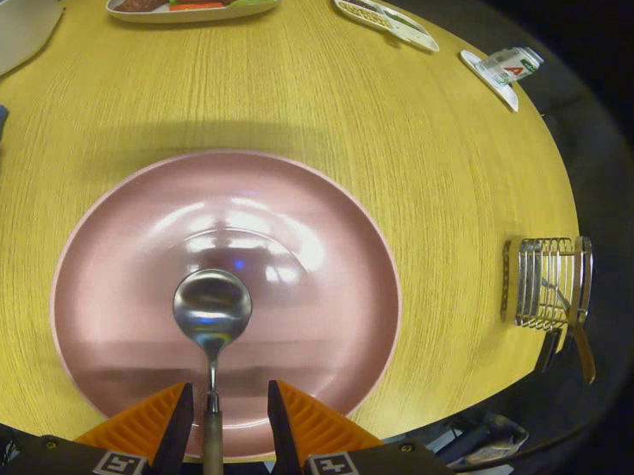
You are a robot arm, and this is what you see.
**distance from camera to the round wooden table at pixel [232, 93] in cm?**
18.1 cm

**What's the z-distance of point [231, 186] from the camera in cm?**
15.2 cm

**Where along the depth axis is point [211, 347], counting from the camera in cm?**
13.2 cm

